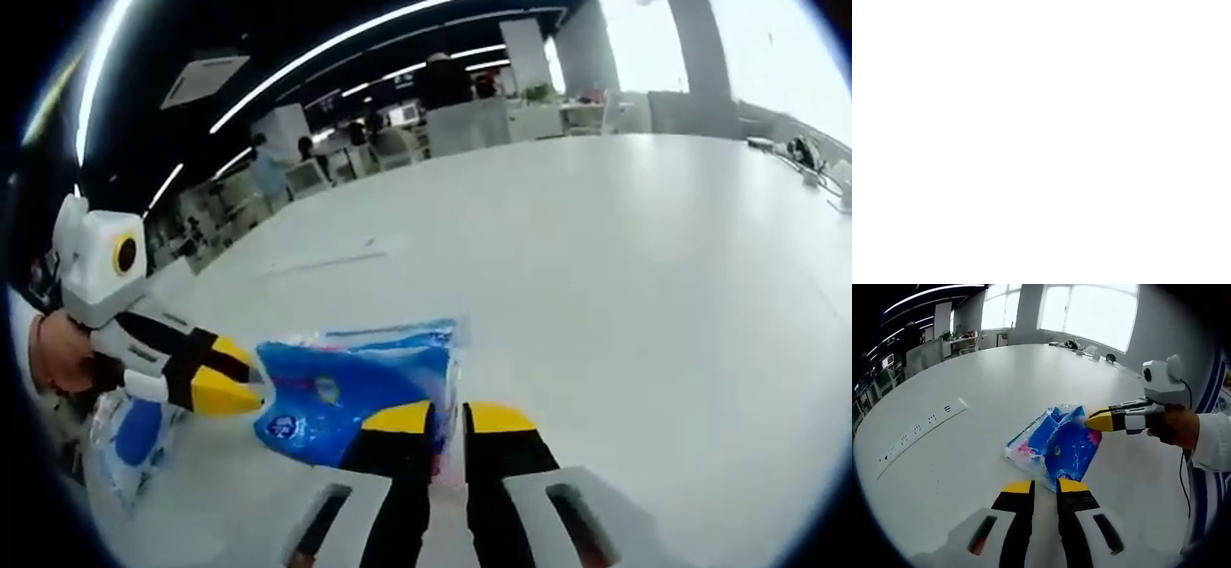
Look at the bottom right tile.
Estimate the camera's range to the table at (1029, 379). about 341 millimeters
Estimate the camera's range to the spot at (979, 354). about 552 millimeters
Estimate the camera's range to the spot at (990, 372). about 357 millimeters
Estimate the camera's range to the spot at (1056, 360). about 569 millimeters
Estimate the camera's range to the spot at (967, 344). about 2075 millimeters
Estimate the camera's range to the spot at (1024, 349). about 722 millimeters
